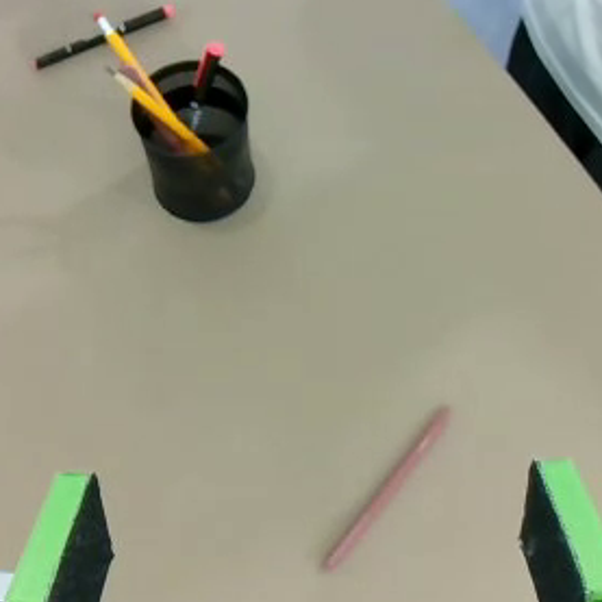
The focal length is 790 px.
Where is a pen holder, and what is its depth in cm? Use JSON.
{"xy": [198, 187], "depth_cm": 56.8}
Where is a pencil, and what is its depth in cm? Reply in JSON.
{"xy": [440, 418], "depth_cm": 54.3}
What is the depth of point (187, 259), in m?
0.60
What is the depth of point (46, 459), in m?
0.53
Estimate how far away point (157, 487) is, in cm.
52.4
